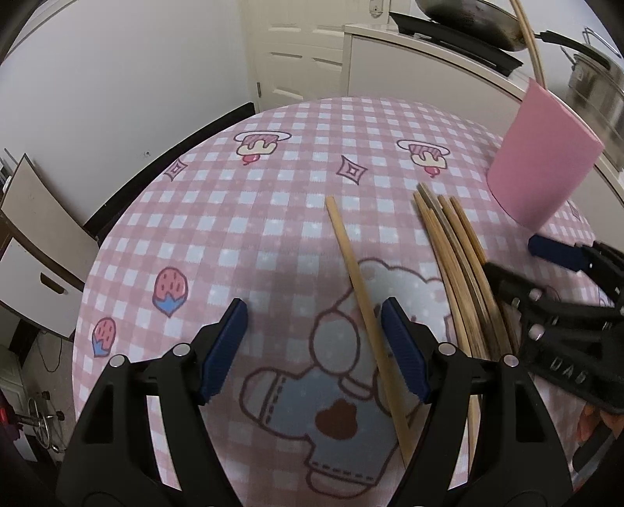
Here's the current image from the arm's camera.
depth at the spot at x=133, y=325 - 4.4 in
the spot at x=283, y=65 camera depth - 42.4 in
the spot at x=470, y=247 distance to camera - 5.3 in
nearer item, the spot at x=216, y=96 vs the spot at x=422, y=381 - the spot at x=422, y=381
